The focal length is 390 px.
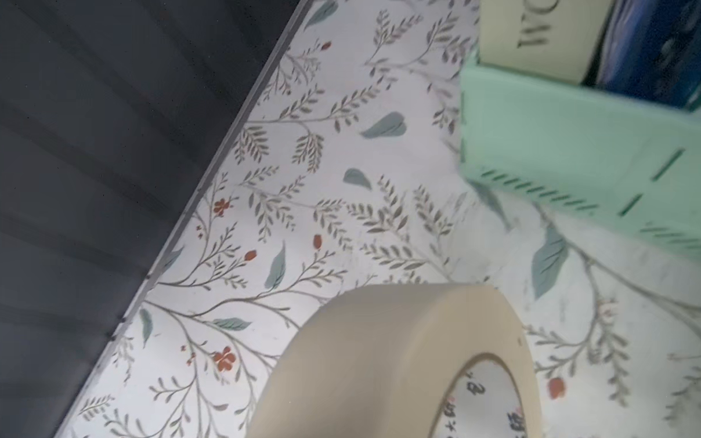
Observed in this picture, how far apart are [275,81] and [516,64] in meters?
0.201

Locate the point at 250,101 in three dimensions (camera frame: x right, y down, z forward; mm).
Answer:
(-87, -91, 336)

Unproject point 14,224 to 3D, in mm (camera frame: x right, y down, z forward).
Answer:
(-220, 4, 237)

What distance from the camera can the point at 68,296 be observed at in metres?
0.280

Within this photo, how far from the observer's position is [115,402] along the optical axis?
0.254 m

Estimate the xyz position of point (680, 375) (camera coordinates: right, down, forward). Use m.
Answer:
(0.153, 0.069, 0.190)

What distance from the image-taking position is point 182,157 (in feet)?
1.101

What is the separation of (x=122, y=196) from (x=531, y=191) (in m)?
0.288

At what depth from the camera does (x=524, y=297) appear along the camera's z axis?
218 millimetres

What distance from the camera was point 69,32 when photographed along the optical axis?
23.8 centimetres

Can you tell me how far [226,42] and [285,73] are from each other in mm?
68

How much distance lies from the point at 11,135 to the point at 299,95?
0.188m

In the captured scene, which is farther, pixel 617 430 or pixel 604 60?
pixel 617 430

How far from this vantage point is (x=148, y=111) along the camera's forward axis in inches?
11.69

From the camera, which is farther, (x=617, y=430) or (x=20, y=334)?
(x=20, y=334)

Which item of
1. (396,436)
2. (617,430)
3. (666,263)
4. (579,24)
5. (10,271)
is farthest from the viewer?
(10,271)

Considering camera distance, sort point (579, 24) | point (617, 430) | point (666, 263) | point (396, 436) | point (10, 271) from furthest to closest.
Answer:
1. point (10, 271)
2. point (666, 263)
3. point (617, 430)
4. point (579, 24)
5. point (396, 436)

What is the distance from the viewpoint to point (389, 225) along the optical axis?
0.826 ft

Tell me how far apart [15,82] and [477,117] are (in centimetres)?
25.7

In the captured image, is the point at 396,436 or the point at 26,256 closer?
the point at 396,436

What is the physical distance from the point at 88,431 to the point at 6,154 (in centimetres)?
18.4

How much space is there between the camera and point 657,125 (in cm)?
14.9

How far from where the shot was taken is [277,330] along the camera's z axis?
24.5 centimetres
